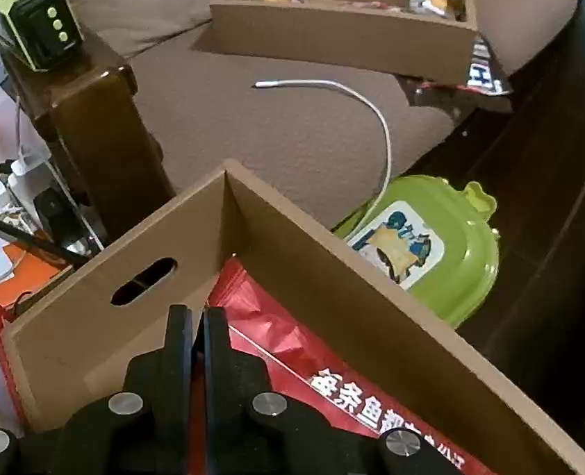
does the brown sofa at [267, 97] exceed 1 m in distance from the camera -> no
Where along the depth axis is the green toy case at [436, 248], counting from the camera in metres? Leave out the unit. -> 0.496
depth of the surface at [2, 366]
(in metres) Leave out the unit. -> 0.252
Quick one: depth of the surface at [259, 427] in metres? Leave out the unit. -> 0.077
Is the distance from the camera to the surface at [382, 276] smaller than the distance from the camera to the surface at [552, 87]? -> yes
